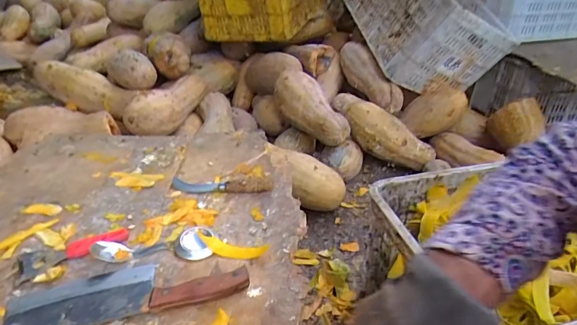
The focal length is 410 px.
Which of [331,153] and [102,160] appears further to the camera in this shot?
[331,153]

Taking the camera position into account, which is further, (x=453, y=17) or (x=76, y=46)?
(x=76, y=46)

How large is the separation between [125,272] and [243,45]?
86.1 centimetres

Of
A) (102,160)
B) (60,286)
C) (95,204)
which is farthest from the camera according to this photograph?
(102,160)

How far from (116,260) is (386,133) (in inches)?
27.14

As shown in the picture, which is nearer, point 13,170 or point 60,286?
point 60,286

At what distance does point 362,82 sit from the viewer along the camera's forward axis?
1.109 meters

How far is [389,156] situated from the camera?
3.461 feet

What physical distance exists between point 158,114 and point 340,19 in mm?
622

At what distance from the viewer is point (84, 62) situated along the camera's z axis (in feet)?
4.150

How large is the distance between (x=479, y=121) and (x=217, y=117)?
697 mm

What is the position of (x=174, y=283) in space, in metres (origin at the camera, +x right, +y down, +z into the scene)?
(-0.150, 0.160, 0.540)

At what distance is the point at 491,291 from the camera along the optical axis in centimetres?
24.4

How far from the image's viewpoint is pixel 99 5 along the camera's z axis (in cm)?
158.0

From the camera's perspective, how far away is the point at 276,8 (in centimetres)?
108.8

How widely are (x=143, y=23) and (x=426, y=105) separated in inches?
36.56

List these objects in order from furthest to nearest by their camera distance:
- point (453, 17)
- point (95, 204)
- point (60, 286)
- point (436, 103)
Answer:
point (436, 103), point (453, 17), point (95, 204), point (60, 286)

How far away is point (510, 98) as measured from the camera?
42.51 inches

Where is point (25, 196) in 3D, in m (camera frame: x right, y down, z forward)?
(-0.430, 0.056, 0.669)

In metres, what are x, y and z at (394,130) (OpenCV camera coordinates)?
(0.261, -0.078, 1.012)

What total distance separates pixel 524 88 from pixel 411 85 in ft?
0.900

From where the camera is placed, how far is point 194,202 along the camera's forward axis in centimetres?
67.3

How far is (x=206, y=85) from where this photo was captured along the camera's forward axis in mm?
1233
